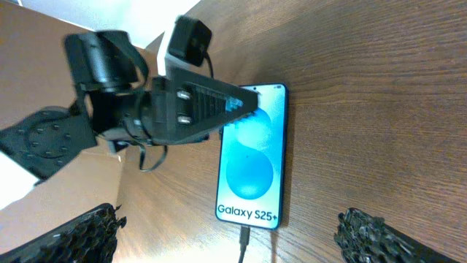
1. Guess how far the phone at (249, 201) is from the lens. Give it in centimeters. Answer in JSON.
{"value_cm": 26.7}
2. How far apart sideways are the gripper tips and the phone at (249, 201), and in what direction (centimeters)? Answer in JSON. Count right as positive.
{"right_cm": 1.9}
